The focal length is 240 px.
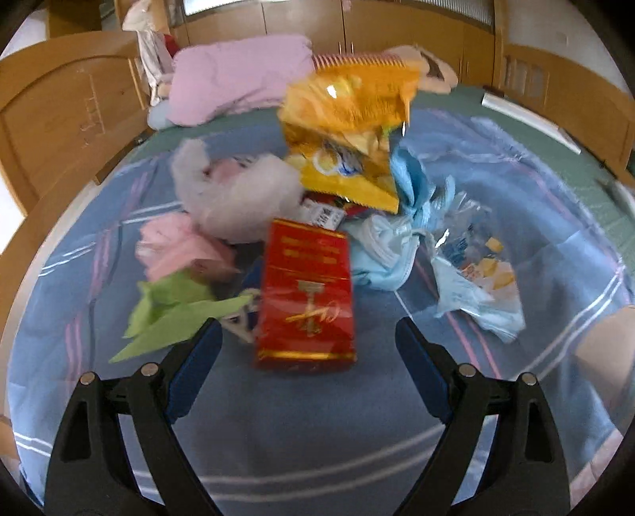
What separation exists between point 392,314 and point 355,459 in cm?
10.4

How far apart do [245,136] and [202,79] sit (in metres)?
0.37

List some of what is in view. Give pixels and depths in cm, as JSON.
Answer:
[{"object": "yellow chip bag", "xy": [345, 119], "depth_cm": 16.2}, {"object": "red packet", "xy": [306, 294], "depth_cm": 14.1}, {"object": "blue striped blanket", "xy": [318, 429], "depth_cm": 11.9}, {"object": "light blue mask", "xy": [381, 254], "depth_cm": 16.7}, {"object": "white plastic bag", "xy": [238, 199], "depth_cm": 14.6}, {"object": "pink pillow", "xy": [238, 76], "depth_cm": 56.0}]

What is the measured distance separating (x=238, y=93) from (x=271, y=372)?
69.6cm

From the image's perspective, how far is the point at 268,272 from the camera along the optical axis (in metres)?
0.14

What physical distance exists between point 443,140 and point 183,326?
0.47 m

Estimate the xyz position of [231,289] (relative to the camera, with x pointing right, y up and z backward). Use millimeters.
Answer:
(-59, -26, -180)

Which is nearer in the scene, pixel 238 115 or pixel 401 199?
pixel 401 199

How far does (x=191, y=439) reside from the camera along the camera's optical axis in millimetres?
113

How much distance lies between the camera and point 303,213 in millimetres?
216

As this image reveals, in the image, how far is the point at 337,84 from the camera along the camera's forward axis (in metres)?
0.16

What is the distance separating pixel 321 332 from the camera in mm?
132

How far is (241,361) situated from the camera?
0.15 m

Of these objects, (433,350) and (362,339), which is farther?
(362,339)

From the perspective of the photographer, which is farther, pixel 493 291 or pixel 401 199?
pixel 401 199

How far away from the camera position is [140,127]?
0.61 m

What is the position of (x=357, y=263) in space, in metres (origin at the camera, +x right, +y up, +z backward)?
(0.035, -0.006, -0.172)

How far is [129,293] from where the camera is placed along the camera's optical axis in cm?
19.7
